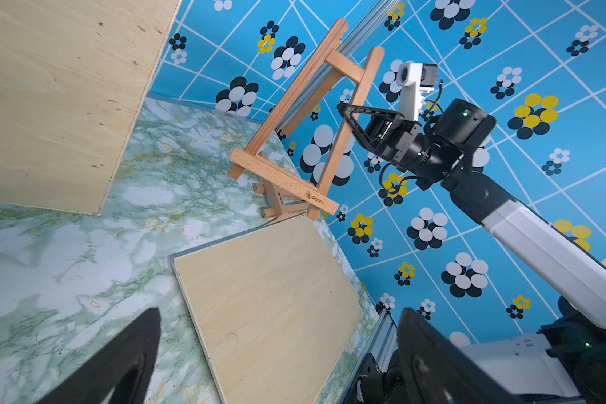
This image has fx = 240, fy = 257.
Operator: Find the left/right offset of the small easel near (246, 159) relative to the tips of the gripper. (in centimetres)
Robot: Left 5cm
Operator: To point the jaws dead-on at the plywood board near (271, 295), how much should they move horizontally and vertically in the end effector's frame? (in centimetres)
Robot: Left 1cm, down 33cm
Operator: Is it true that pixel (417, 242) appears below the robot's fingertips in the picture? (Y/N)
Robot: N
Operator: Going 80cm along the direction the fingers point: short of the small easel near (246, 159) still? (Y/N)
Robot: N
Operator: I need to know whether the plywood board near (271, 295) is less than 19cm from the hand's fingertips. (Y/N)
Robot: N
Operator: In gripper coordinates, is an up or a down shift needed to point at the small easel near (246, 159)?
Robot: Down
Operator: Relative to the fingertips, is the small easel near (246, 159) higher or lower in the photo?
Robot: Higher
